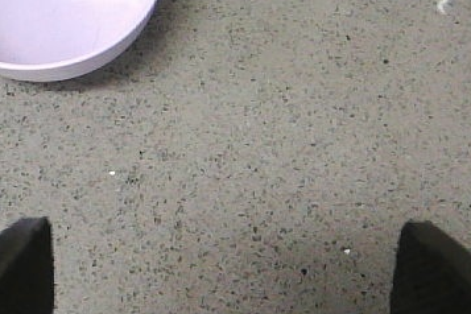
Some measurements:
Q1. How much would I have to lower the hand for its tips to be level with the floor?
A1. Around 22.5cm

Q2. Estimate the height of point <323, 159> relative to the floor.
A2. Around 0.0cm

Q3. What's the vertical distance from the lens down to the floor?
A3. Around 34.7cm

